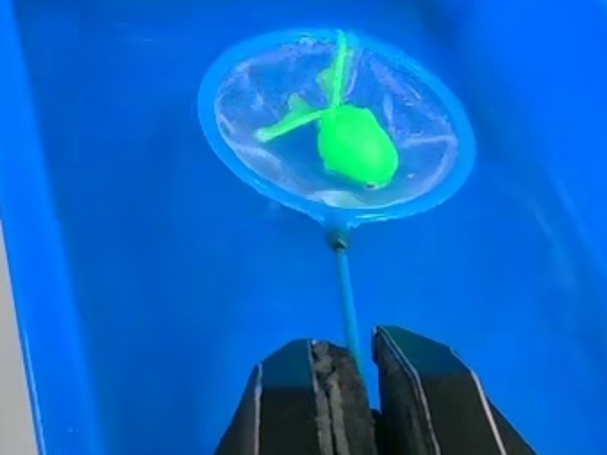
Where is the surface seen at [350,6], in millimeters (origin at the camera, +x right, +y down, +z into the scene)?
(18, -85, 280)

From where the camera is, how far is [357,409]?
7.1 centimetres

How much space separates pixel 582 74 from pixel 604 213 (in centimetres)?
4.4

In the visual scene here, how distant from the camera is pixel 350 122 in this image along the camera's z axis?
19.6 cm

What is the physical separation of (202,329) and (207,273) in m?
0.016

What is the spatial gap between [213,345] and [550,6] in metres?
0.155

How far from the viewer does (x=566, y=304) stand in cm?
22.3

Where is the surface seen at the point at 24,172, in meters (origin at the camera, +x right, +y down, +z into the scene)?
(-0.054, -0.011, 0.136)

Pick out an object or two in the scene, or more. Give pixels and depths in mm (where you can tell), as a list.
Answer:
- green toy fish (354, 147): 187 mm
- thin net handle (343, 277)

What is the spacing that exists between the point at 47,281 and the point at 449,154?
0.375 ft

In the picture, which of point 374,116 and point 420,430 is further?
point 374,116

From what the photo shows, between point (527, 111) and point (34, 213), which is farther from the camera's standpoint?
point (527, 111)

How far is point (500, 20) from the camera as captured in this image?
0.840 ft

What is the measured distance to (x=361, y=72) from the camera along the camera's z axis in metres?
0.206

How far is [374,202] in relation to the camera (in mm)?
182

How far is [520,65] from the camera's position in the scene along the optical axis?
248mm

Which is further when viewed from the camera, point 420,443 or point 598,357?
point 598,357

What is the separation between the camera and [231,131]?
7.40 inches
